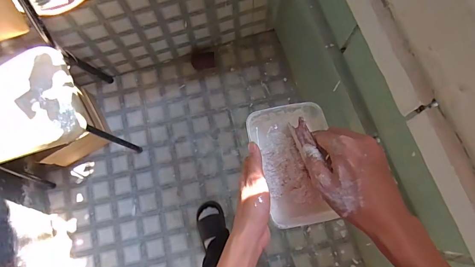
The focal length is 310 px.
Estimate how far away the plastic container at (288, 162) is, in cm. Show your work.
Edge pixels: (282, 105), (306, 225)
Physical span ≈ 17.9 cm
Apparent span = sqrt((306 - 282)^2 + (225 - 105)^2) = 122 px
Depth = focal length * physical span / apparent span = 310 * 17.9 / 122 = 45.5 cm
